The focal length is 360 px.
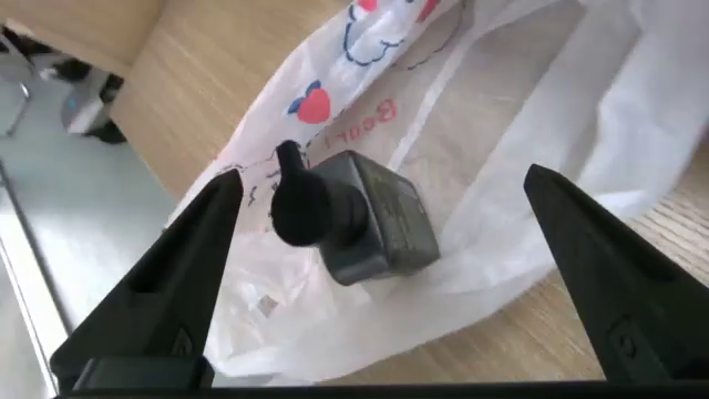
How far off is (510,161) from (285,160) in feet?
0.50

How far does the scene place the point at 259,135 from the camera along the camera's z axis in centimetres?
24.8

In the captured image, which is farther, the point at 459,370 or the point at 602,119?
the point at 459,370

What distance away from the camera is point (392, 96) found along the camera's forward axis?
0.28 meters

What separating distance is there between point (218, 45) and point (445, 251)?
32.1 cm

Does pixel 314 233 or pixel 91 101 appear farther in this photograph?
pixel 91 101

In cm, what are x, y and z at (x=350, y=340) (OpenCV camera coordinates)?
(-0.1, 7.3, 18.6)

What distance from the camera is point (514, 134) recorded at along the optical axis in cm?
23.2

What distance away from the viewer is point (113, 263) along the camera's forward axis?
5.279ft

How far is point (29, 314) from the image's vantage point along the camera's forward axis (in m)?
1.76

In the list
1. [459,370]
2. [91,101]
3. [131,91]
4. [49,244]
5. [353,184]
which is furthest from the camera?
[49,244]

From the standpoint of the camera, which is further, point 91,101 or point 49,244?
point 49,244

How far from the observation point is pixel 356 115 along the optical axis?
0.29m

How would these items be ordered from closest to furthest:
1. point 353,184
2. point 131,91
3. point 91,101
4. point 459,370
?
1. point 353,184
2. point 459,370
3. point 131,91
4. point 91,101

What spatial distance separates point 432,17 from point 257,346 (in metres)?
0.23

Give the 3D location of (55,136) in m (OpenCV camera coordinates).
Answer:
(-1.701, -0.357, 2.040)

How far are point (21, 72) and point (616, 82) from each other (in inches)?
76.00

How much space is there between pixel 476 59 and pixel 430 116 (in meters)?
0.05

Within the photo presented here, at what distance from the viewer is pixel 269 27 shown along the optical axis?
1.167 ft

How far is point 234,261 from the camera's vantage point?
0.25 meters

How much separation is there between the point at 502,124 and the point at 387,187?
0.332 feet

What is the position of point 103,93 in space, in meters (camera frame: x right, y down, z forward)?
(-1.042, -0.441, 1.490)

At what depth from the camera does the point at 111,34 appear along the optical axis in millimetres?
441
